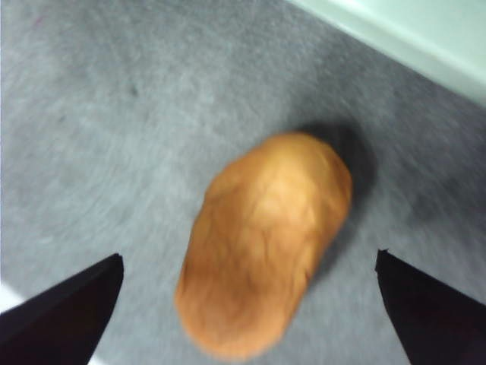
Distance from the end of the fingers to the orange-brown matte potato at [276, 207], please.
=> About 0.026m.
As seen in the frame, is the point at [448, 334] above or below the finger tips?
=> Below.
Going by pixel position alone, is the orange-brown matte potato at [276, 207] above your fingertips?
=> Yes.
